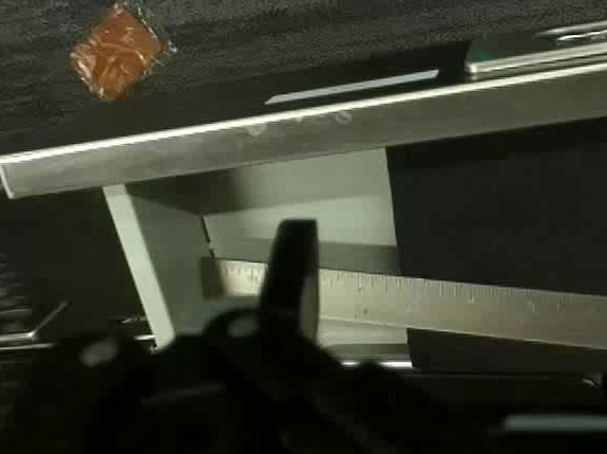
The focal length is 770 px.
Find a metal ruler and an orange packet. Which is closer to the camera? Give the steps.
Metal ruler: pixel (516, 310), depth ≈ 33.5 cm
Orange packet: pixel (120, 53), depth ≈ 114.1 cm
Compare the depths: 33.5 < 114.1
Closer: metal ruler
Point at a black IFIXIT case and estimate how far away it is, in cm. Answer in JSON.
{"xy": [557, 188], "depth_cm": 31.6}
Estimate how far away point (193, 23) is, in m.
1.10
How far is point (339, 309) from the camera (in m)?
0.36
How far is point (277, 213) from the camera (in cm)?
37.5
